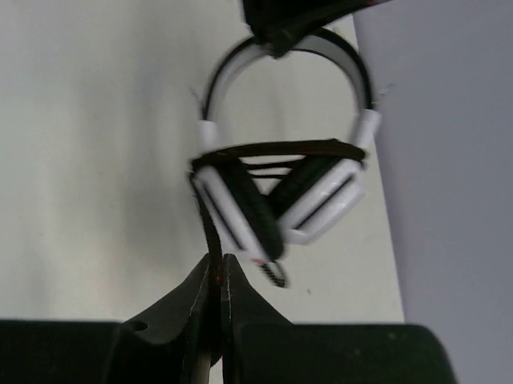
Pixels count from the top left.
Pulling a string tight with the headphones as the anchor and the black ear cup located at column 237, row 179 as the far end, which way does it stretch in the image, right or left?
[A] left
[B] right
[A]

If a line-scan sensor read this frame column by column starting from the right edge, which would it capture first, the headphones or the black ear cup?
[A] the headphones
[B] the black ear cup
[A]

